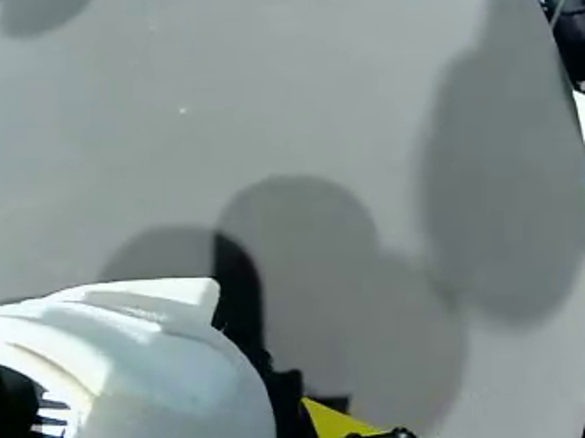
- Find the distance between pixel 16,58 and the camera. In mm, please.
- Maybe 154 millimetres.
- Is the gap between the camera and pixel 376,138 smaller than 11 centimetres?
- No
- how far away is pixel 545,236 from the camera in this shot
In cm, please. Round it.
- 18 centimetres from the camera.
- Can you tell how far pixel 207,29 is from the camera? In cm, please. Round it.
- Depth: 17 centimetres.
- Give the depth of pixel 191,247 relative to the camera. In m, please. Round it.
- Roughly 0.15 metres from the viewpoint.
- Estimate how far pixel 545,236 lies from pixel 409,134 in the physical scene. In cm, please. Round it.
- Straight line: 10 centimetres.
